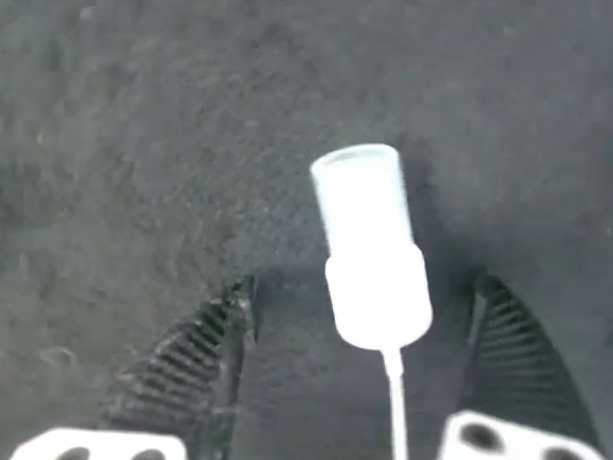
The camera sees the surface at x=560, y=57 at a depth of 10 centimeters.
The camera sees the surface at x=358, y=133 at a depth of 11 centimeters.
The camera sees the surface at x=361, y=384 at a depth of 14 centimeters.
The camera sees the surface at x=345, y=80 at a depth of 10 centimeters.
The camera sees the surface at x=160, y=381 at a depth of 9 centimeters.
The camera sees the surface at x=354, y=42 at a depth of 10 centimeters.
